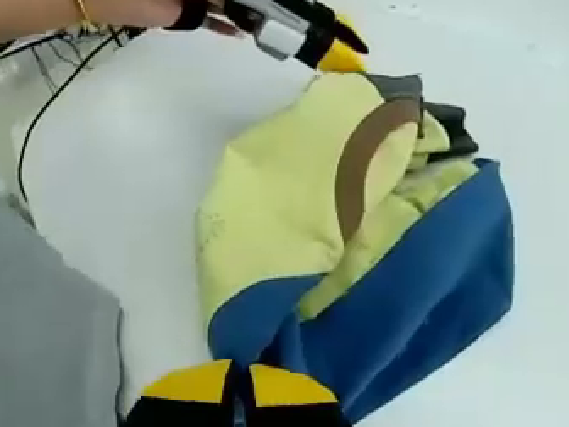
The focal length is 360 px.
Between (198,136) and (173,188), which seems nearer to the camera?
(173,188)

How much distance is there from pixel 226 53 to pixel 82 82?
33.5cm

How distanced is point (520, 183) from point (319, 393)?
257 millimetres

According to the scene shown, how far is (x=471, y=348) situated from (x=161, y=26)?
331 millimetres

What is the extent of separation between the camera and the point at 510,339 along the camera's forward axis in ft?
0.613

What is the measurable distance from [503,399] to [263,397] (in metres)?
0.172

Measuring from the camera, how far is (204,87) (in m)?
0.445

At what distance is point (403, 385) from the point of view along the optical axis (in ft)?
0.596

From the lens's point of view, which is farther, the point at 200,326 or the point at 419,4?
the point at 419,4

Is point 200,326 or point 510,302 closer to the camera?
point 510,302

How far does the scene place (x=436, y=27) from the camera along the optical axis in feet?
1.405

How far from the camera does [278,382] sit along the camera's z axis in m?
0.098

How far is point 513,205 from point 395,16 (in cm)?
37.0

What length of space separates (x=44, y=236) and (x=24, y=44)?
617mm

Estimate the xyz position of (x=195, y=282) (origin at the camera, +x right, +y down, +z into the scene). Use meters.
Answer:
(-0.066, 0.053, 0.263)

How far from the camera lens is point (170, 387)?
91 millimetres

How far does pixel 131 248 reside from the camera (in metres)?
0.298

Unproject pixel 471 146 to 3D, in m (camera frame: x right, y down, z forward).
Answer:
(0.159, -0.053, 0.269)

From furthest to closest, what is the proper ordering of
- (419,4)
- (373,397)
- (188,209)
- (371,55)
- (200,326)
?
(419,4) → (371,55) → (188,209) → (200,326) → (373,397)

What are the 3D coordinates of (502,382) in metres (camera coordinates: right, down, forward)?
(0.138, 0.102, 0.173)

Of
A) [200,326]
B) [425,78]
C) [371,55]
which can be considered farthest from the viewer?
[371,55]

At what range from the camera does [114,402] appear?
0.203 metres

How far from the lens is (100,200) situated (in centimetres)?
34.9
